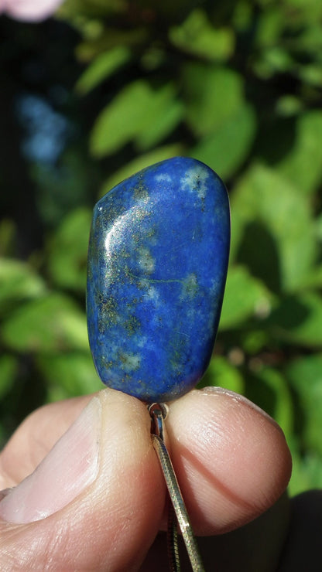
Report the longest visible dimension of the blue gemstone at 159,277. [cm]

~2.6cm.

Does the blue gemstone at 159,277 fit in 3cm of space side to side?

Yep.

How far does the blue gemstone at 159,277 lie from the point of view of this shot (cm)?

~9.8cm.

